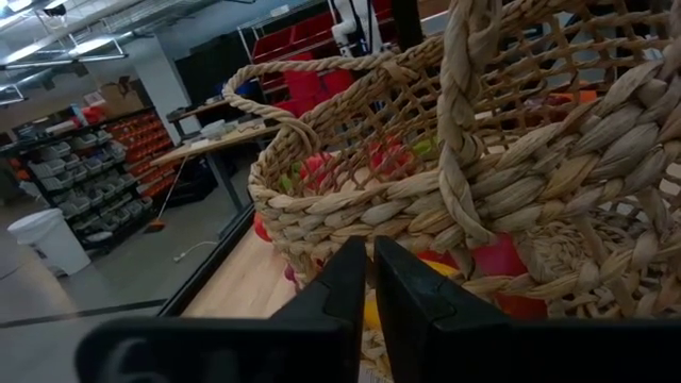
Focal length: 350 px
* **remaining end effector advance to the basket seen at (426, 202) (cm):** 0.8
